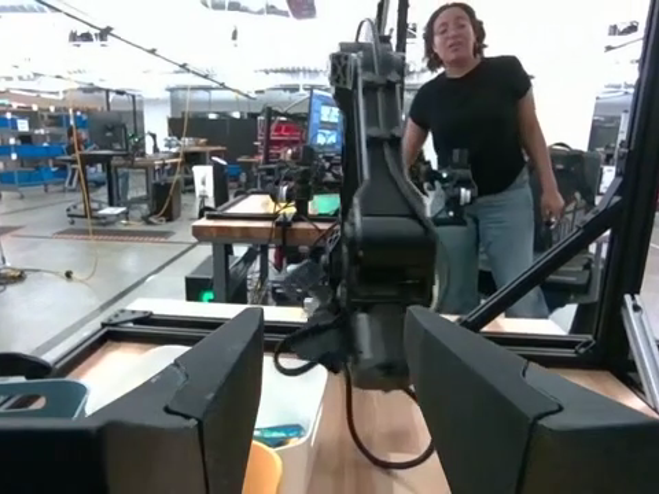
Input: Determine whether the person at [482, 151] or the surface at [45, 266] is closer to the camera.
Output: The person at [482, 151]
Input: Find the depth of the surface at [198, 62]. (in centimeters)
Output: Roughly 491.4 cm
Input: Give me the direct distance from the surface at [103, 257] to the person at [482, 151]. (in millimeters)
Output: Roughly 3570 mm
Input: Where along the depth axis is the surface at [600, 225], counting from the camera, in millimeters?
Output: Roughly 605 mm
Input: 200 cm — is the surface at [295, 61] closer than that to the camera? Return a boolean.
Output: False
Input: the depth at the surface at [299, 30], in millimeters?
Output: Roughly 4898 mm
